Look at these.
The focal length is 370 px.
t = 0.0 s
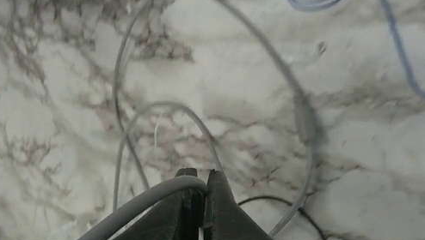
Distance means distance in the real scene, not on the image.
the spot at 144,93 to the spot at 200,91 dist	0.06 m
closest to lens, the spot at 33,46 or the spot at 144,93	The spot at 144,93
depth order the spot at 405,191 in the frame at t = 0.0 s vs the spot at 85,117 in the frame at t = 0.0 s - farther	The spot at 85,117 in the frame at t = 0.0 s
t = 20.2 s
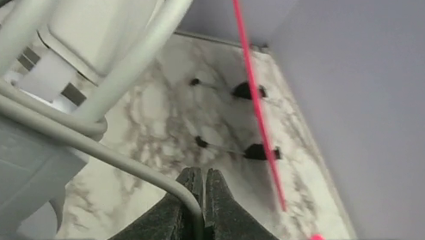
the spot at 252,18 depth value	0.91 m
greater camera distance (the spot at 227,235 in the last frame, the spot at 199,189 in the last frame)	The spot at 199,189 in the last frame
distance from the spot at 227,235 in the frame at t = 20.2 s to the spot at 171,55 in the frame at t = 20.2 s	0.71 m
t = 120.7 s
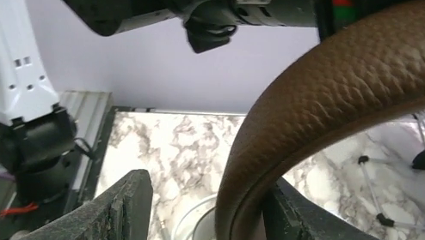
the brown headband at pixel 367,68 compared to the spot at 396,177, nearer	The brown headband at pixel 367,68
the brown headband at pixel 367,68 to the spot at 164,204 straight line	0.49 m
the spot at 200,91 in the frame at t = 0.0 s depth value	0.30 m
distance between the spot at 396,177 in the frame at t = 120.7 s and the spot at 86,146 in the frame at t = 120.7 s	0.53 m
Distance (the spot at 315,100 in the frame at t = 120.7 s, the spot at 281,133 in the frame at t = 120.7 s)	0.01 m
